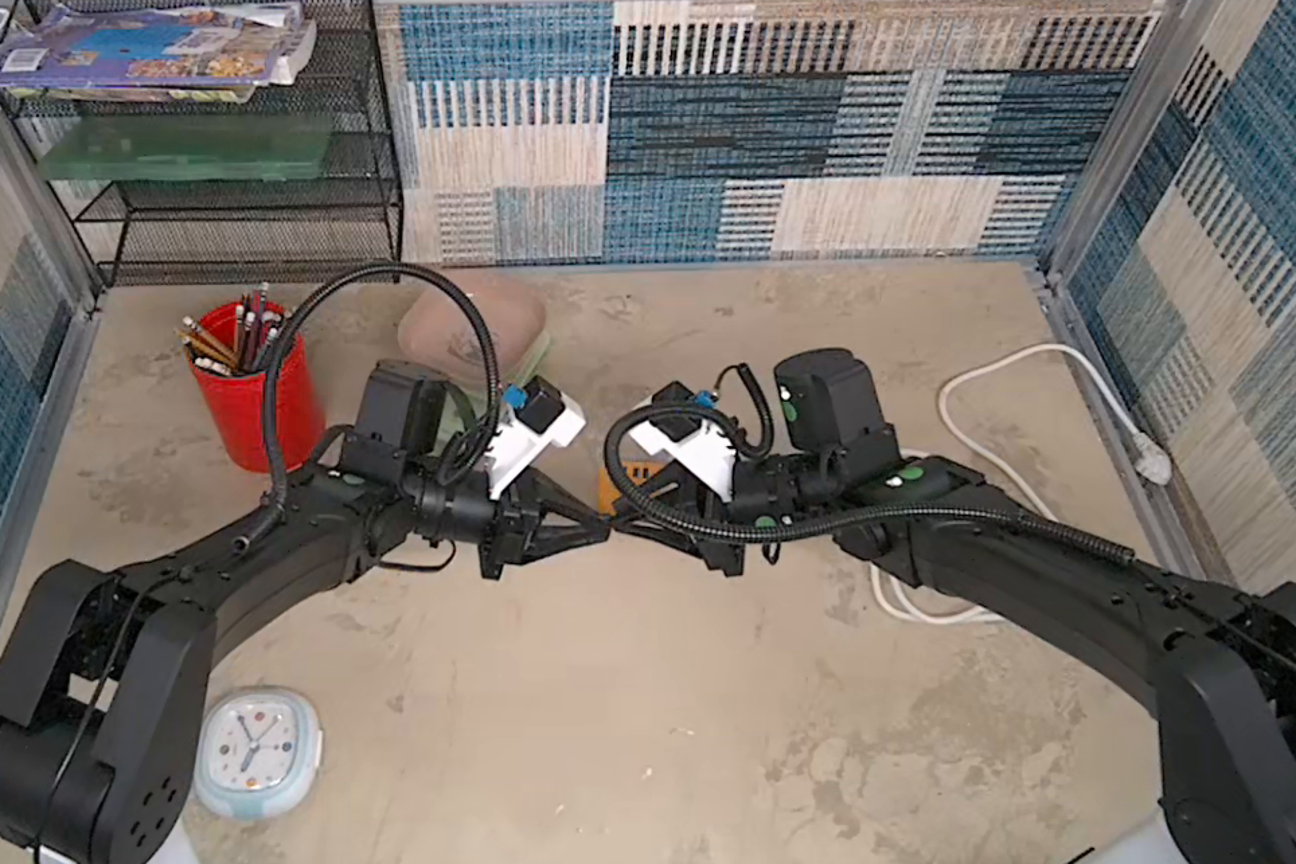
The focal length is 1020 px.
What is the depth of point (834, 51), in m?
1.06
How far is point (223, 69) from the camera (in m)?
0.82
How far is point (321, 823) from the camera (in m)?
0.84
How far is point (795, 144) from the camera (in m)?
1.15
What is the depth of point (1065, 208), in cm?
121.1
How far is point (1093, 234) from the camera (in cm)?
120.5
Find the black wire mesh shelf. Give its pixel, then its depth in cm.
(299, 176), 95.1 cm
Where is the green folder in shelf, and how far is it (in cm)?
(100, 147), 100.8 cm
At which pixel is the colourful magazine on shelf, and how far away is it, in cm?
(222, 53), 83.0 cm
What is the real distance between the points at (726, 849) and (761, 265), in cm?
68.9
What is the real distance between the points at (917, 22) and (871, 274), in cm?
31.2
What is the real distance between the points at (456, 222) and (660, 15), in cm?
34.7
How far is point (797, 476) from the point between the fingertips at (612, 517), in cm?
15.4
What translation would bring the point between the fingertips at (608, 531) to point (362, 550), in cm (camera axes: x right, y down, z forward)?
-17.4, -1.0, -14.1
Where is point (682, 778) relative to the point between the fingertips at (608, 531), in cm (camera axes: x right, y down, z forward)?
6.6, 21.6, 4.4
